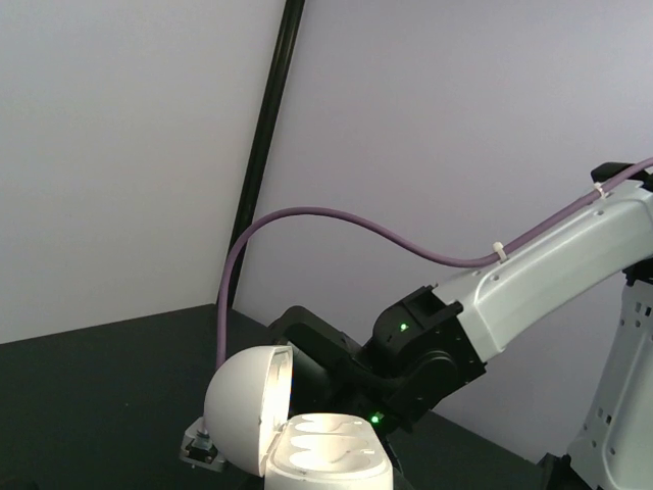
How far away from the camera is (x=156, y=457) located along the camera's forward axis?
0.50 m

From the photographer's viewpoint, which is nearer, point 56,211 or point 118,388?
point 118,388

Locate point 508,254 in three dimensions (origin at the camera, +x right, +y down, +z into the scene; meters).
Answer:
(0.142, 0.008, 0.346)

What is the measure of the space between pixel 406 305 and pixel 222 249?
71.7cm

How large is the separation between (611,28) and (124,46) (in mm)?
741

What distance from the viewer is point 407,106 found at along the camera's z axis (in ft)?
2.72

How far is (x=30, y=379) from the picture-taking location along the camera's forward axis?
57.1 cm

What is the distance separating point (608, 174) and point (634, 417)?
0.21 m

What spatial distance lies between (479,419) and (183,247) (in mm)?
650

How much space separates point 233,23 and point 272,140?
9.61 inches

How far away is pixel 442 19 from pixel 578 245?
0.62 metres

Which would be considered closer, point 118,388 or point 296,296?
point 118,388

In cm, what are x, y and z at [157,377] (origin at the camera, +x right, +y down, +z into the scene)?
(-25.1, 19.6, 65.6)

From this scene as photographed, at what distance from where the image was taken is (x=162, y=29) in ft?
2.34

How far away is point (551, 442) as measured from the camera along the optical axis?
0.73m

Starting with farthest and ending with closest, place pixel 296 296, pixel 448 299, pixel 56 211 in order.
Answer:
pixel 296 296
pixel 56 211
pixel 448 299

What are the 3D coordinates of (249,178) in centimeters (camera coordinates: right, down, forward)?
(-17.0, -14.8, 98.6)

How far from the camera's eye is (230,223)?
3.278 feet

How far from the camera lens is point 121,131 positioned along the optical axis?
0.71 m

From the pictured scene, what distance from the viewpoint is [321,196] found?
3.020 ft

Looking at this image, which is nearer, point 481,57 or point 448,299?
point 448,299

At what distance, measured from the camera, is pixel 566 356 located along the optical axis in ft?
2.34

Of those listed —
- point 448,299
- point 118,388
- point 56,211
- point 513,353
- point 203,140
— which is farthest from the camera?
point 203,140
